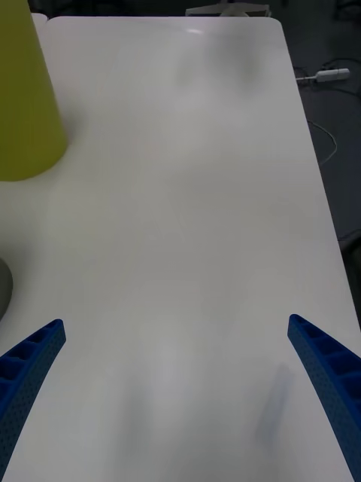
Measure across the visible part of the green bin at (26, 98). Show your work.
True size ≈ 20.7 cm
Edges: (33, 22), (33, 176)
Size in pixels = 176 - 22 = 154 px
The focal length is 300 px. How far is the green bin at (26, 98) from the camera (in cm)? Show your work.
Depth = focal length · true size / size in pixels = 300 · 20.7 / 154 = 40.3 cm
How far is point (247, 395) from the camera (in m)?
0.313
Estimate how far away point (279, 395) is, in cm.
31.2
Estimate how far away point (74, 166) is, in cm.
48.9
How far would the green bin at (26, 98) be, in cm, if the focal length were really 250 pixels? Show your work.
Depth = focal length · true size / size in pixels = 250 · 20.7 / 154 = 33.6 cm
